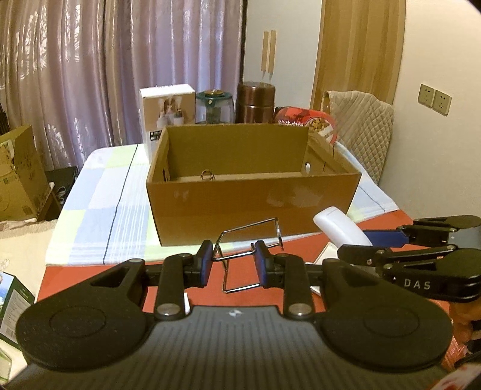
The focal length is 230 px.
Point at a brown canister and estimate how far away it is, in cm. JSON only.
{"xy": [255, 102], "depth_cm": 57.6}
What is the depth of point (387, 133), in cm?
81.6
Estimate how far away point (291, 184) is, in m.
0.313
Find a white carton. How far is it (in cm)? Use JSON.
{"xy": [168, 111], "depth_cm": 50.4}
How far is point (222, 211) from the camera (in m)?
0.322
